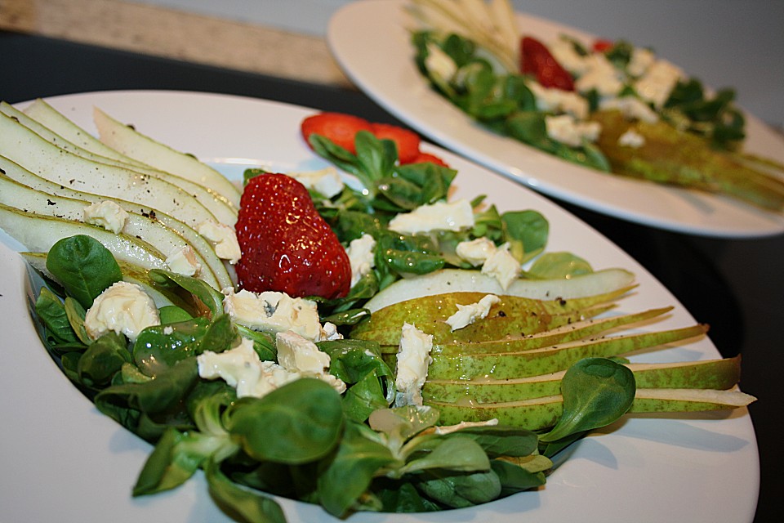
[request] Grasp planning: width of the strawberry @ (x=287, y=241)? Use a full sentence.
[reply] The strawberry @ (x=287, y=241) is approximately 3.1 centimeters in width.
[request] Between the strawberry @ (x=287, y=241) and the green leaf @ (x=289, y=422), which is further from where the shot was taken? Use a full sentence.
[reply] Of the two, the green leaf @ (x=289, y=422) and the strawberry @ (x=287, y=241), the farther is the strawberry.
[request] I want to know how far the crumbled cheese piece @ (x=273, y=313) is from the thin pear slice @ (x=553, y=406). Use a full sentence.
[reply] The distance separating the crumbled cheese piece @ (x=273, y=313) and the thin pear slice @ (x=553, y=406) is roughly 8.2 centimeters.
[request] Measure the straight-line distance from the strawberry @ (x=287, y=241) to the green leaf @ (x=289, y=422). Use a full sentence.
[reply] Measured point to point, the strawberry @ (x=287, y=241) and the green leaf @ (x=289, y=422) are 8.6 centimeters apart.
[request] Where along the depth axis is the crumbled cheese piece @ (x=273, y=313), counting from the camera? Use a full sentence.
[reply] As far as I can tell, the crumbled cheese piece @ (x=273, y=313) is 28.2 centimeters from the camera.
